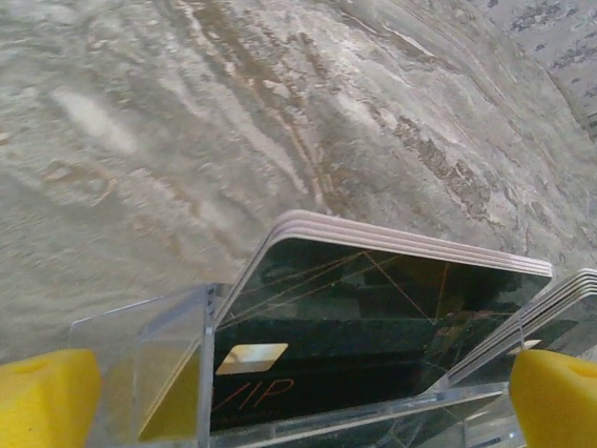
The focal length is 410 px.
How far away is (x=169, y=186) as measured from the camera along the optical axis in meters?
0.167

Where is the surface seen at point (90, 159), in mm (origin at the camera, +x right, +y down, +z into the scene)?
(-76, -24, 150)

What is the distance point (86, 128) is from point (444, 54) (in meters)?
0.311

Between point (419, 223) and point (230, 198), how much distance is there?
14.1 cm

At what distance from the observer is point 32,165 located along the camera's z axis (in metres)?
0.138

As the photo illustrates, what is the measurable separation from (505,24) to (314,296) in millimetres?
510

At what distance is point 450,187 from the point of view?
307mm

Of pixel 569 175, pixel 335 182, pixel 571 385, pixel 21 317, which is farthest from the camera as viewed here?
pixel 569 175

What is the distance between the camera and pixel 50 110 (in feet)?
0.477

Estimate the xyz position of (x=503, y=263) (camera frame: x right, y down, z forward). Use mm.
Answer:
(48, 9, 96)

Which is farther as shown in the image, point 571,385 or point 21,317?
point 21,317

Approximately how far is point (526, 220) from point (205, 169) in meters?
0.322

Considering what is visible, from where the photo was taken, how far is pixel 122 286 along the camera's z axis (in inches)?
5.78

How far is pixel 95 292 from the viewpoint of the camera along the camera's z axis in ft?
0.462

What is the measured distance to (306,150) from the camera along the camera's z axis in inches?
8.71

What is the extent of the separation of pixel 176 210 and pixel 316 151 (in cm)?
9.1

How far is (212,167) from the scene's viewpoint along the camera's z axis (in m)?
0.182

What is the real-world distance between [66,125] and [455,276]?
0.458 ft

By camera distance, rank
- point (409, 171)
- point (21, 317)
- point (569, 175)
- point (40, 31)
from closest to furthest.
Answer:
point (21, 317)
point (40, 31)
point (409, 171)
point (569, 175)

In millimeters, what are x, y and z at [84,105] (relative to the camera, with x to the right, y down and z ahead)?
(-81, -45, 153)

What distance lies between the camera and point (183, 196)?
17.0cm

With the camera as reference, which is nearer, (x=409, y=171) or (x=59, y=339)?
(x=59, y=339)

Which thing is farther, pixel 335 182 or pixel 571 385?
pixel 335 182
